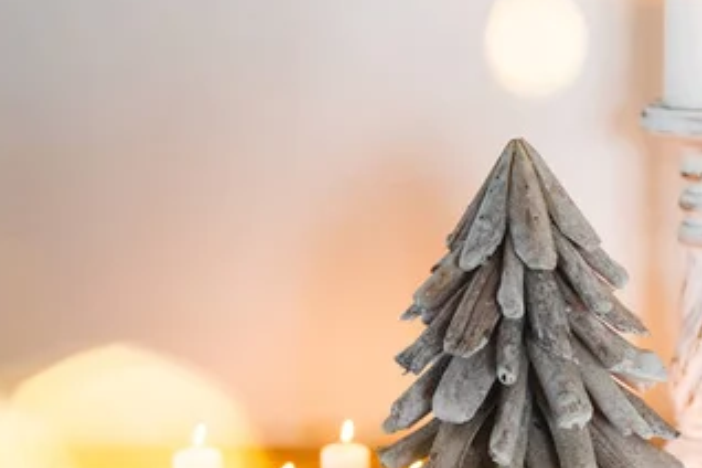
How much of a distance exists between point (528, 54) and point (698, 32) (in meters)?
0.20

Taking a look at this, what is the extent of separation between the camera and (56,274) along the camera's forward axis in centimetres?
140

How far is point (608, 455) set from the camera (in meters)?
1.01

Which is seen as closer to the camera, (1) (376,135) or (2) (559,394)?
(2) (559,394)

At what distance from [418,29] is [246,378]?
41 centimetres

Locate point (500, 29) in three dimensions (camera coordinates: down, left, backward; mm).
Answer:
(-197, -144, -1280)

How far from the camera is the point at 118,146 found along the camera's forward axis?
1359mm

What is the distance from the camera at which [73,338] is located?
1.42 meters

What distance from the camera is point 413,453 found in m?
1.04

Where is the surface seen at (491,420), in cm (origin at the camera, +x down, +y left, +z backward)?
(14, -11, -101)

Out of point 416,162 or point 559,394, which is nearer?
point 559,394

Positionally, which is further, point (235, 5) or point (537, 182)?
point (235, 5)

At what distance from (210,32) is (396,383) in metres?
0.41

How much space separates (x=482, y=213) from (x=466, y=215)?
32 millimetres

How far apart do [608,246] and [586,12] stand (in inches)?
9.2

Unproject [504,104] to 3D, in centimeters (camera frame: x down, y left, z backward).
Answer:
(-13, -15, -130)

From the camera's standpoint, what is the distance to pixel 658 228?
1.31 meters

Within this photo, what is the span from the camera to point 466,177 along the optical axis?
1319 millimetres

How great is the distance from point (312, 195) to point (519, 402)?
433 millimetres

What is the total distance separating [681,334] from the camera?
121 cm

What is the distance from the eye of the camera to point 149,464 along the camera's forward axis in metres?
1.38
